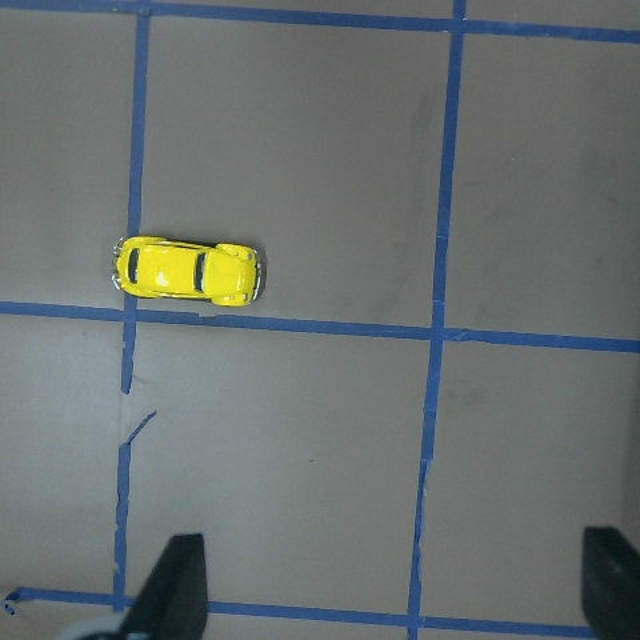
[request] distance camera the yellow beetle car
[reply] 46.1 centimetres
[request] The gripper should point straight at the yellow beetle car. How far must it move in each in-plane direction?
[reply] Left 15.6 centimetres, up 6.9 centimetres
